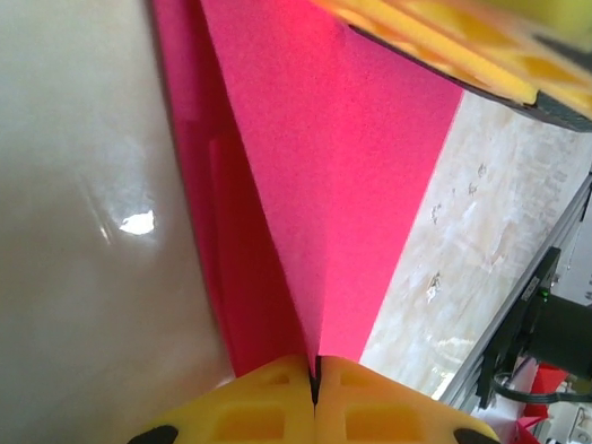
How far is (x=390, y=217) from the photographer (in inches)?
4.86

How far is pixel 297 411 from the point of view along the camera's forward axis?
2.69 inches

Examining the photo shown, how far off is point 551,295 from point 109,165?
0.431m

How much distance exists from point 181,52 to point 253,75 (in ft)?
0.044

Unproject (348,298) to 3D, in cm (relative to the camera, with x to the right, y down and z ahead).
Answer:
(1.5, 2.1, 12.4)

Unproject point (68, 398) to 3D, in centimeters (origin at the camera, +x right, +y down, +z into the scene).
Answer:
(-3.5, 2.7, 6.9)

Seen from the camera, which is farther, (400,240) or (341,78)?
(400,240)

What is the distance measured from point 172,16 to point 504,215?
0.777ft

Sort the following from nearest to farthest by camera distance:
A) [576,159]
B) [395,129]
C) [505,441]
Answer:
[395,129] → [576,159] → [505,441]

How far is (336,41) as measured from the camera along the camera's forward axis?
0.087m

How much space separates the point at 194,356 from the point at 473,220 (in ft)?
0.530

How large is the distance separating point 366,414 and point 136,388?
0.132 feet

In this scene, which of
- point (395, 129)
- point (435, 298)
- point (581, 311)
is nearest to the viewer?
point (395, 129)

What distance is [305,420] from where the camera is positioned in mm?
66

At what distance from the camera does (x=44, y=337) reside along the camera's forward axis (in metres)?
0.063

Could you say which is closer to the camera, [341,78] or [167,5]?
[167,5]

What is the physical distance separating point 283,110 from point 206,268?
32 millimetres

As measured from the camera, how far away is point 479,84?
0.276 feet

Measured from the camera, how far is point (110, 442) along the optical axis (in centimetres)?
7.8

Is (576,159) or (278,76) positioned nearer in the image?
(278,76)

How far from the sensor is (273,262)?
9.1 cm

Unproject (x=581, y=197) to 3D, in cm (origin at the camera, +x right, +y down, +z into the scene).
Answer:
(36.3, -3.2, 54.8)

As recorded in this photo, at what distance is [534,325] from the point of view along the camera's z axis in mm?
382
